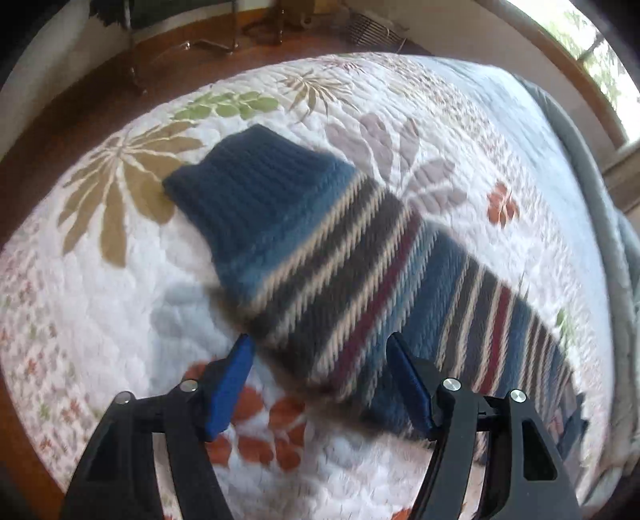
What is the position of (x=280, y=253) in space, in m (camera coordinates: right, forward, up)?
(-0.023, 0.138, 0.011)

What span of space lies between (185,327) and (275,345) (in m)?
0.054

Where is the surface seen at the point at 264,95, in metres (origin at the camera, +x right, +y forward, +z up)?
(-0.057, 0.198, 0.179)

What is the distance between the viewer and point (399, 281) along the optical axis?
0.494 feet

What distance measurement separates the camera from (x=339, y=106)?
217mm

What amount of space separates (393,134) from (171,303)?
9.89 inches

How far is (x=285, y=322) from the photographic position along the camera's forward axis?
12.6 centimetres

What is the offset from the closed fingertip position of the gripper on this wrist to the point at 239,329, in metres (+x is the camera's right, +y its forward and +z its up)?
(-0.046, 0.000, 0.002)

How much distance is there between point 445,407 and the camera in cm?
6.6

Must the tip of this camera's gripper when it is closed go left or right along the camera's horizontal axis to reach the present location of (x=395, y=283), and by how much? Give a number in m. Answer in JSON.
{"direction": "right", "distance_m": 0.048}

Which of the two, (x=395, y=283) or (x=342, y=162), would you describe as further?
(x=342, y=162)

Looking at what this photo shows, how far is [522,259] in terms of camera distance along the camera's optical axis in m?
0.229

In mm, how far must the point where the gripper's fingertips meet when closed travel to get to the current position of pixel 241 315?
45

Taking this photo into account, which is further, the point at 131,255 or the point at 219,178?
the point at 219,178

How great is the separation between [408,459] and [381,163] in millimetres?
245

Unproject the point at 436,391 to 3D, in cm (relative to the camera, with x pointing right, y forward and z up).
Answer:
(4.1, 7.3, -4.3)

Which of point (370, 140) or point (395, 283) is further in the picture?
point (370, 140)

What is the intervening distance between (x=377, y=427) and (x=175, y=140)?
26.3 cm

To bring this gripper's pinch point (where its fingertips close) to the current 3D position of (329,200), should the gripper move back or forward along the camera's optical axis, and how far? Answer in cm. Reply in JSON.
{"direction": "forward", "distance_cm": 2.7}

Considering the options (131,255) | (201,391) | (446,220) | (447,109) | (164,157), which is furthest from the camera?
(447,109)

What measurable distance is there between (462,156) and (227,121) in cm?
27.0

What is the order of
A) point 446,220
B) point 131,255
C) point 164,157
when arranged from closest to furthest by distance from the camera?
point 131,255 → point 164,157 → point 446,220

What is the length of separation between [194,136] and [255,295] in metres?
0.148

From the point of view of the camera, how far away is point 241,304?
12.6 centimetres

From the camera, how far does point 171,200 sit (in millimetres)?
142

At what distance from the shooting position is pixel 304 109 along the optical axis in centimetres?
20.3

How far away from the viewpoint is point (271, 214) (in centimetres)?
14.6
